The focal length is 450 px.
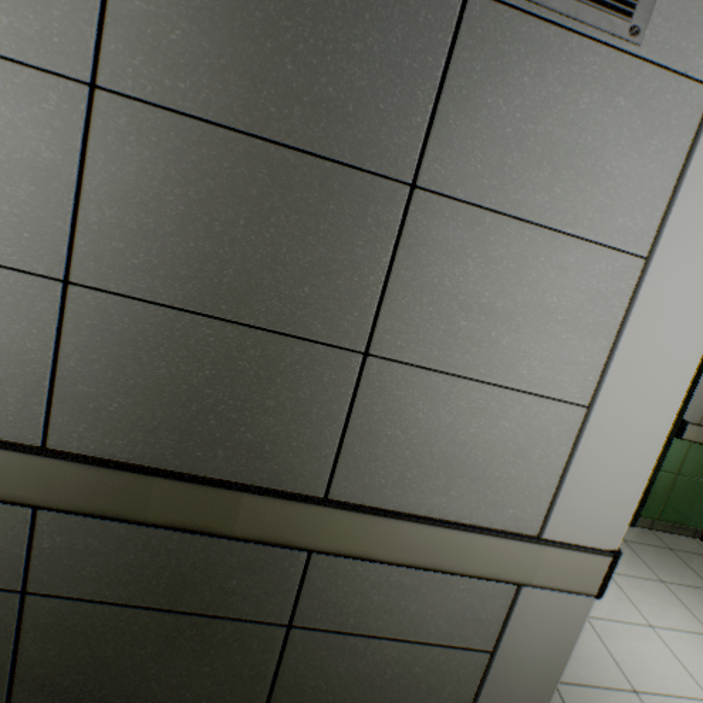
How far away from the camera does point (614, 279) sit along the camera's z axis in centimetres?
130

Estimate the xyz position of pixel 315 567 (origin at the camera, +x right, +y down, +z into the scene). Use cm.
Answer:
(-11, 70, 151)

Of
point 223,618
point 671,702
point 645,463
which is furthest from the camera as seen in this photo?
point 671,702

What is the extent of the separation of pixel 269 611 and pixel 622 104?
6.15 feet

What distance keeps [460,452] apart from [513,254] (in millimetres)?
630

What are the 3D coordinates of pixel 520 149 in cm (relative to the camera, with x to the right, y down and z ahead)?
(47, -55, 120)

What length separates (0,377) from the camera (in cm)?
131

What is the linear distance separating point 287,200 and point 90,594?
1.35 meters

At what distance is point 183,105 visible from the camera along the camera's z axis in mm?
1145

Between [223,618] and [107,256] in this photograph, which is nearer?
[107,256]

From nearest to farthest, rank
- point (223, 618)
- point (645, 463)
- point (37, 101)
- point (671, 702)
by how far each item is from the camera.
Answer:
point (37, 101) < point (645, 463) < point (223, 618) < point (671, 702)

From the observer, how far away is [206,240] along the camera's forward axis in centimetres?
123

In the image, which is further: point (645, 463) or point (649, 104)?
point (645, 463)

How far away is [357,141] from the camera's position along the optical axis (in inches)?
46.4

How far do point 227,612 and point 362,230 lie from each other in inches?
51.0

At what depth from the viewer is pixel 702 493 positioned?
424cm

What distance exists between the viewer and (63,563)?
4.80 feet

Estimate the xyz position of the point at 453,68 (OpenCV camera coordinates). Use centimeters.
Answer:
(27, -73, 114)

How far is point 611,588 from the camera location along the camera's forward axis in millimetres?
3250

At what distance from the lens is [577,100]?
1170 millimetres

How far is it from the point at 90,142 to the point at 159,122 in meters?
0.18

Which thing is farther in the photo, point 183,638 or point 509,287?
point 183,638

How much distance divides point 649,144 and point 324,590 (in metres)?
1.69
